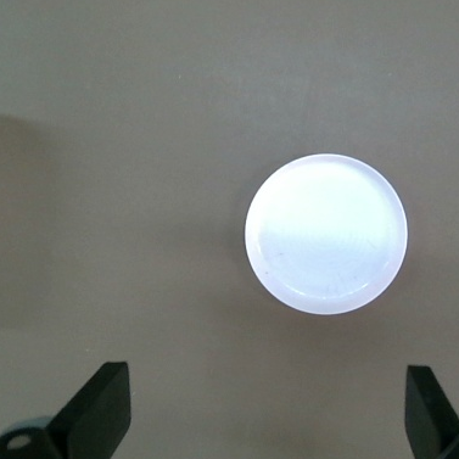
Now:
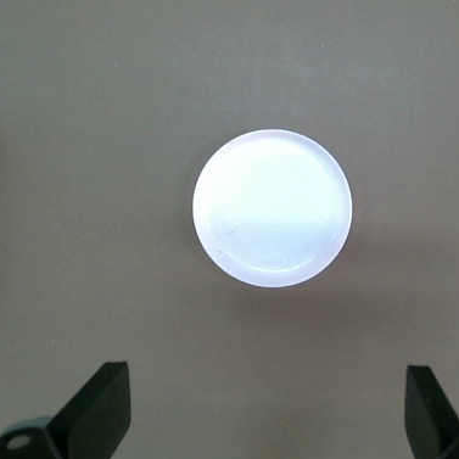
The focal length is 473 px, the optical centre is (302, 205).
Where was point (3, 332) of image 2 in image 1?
[38, 337]
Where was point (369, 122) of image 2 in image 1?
[430, 154]
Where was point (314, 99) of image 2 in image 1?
[377, 126]
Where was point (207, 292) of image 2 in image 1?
[250, 313]
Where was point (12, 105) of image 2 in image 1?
[72, 108]
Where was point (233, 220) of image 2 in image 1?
[283, 243]
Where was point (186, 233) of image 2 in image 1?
[236, 251]
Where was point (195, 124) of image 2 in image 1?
[254, 142]
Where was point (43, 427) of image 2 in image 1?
on the gripper
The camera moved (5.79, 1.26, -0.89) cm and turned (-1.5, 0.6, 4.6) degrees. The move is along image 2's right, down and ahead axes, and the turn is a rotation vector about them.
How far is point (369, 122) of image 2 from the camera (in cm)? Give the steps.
In image 1: (430, 154)
Lens distortion: small
Corrected for the turn = (430, 154) rotated by (1.5, -0.6, -4.6) degrees = (420, 132)
Shift in x = 420 − 369 = 51 px
Pixels from centre = 420 − 302 = 118 px
Depth = (focal length × move right − pixels from centre × move ahead) ÷ shift = (473 × 5.79 − 118 × (-0.89)) ÷ 51 = (2738.67 − (-105.02)) ÷ 51 = 2843.69 ÷ 51 = 55.8 cm
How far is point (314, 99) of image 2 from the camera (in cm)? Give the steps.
In image 1: (377, 126)
Lens distortion: small
Corrected for the turn = (377, 126) rotated by (1.5, -0.6, -4.6) degrees = (365, 108)
Shift in x = 365 − 314 = 51 px
Pixels from centre = 365 − 302 = 63 px
Depth = (focal length × move right − pixels from centre × move ahead) ÷ shift = (473 × 5.79 − 63 × (-0.89)) ÷ 51 = (2738.67 − (-56.07)) ÷ 51 = 2794.74 ÷ 51 = 54.8 cm
